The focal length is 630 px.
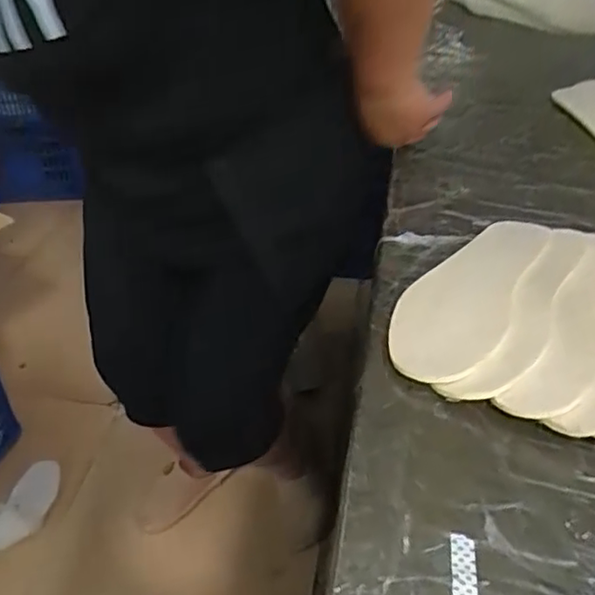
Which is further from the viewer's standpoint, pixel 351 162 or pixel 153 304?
pixel 153 304

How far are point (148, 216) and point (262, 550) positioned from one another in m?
0.73

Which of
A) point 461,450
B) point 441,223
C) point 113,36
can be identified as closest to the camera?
point 461,450

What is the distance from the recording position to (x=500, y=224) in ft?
2.04

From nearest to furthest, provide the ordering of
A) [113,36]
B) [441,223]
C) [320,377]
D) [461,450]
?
[461,450] < [441,223] < [113,36] < [320,377]

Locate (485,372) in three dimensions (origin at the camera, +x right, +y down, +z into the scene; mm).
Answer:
(137, 54, 458)

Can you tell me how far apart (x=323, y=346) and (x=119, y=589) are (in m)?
0.61

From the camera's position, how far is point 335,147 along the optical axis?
632 millimetres

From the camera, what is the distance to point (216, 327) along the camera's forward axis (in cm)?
83.4

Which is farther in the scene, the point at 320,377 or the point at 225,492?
the point at 320,377

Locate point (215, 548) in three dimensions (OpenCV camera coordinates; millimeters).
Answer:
(-151, 466, 1165)

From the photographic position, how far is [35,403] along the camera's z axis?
1377 mm

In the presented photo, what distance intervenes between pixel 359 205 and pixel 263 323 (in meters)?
0.23

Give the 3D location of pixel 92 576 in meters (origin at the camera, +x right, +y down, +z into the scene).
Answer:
(-0.371, 0.506, 1.139)

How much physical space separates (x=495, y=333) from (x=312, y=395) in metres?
0.95

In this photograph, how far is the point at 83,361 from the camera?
145.6 centimetres

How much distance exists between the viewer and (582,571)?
0.37 m

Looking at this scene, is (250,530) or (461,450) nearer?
(461,450)

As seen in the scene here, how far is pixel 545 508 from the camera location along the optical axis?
39.6cm

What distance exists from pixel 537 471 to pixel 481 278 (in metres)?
0.19

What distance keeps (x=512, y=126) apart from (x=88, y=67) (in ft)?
1.81

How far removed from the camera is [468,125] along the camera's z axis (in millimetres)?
812

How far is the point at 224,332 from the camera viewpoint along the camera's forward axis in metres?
0.84
